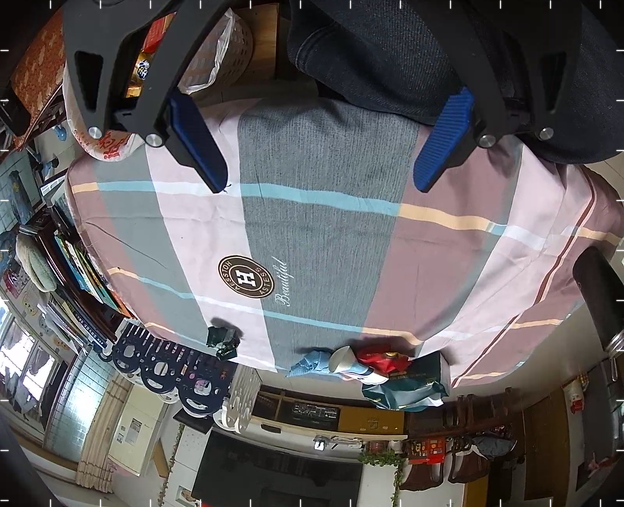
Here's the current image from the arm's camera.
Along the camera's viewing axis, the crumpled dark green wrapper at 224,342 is 40 centimeters out.
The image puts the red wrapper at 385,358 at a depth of 35 centimeters.
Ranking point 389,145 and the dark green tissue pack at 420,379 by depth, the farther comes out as the dark green tissue pack at 420,379.
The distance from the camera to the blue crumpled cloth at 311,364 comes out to 40 centimeters.
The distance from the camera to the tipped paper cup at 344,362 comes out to 36 centimeters.
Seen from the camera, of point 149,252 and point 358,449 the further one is point 358,449.
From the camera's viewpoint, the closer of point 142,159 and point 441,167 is point 441,167.
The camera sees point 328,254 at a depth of 27 centimeters.
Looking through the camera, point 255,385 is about 186 centimeters away.
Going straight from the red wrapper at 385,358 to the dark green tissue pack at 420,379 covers 9 centimeters.
